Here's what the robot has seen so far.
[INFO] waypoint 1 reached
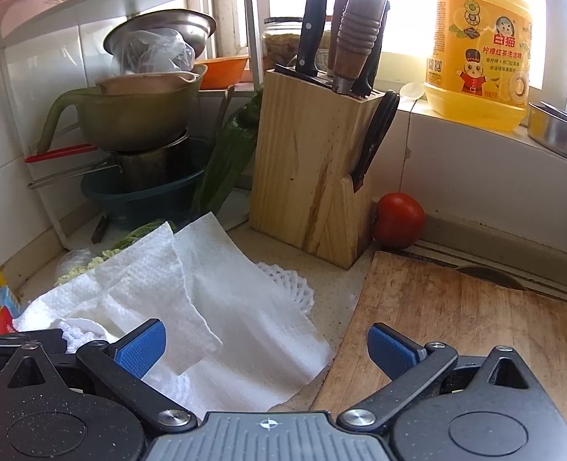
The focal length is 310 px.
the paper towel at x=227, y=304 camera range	251mm
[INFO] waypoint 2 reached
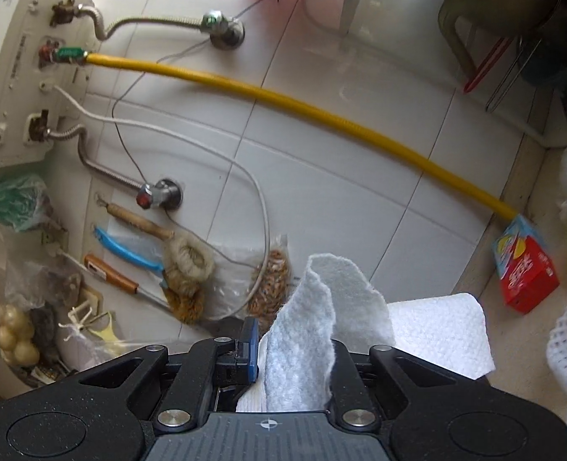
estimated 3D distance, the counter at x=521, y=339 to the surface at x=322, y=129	362mm
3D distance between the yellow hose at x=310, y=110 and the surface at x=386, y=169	129mm
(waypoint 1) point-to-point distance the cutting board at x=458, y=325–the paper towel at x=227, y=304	207mm
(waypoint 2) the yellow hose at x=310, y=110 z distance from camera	398mm
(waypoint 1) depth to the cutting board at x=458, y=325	247mm
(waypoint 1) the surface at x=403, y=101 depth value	370mm
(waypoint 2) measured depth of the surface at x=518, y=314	284mm
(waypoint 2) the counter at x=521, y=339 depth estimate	259mm
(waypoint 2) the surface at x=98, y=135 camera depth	436mm
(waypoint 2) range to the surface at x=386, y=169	410mm
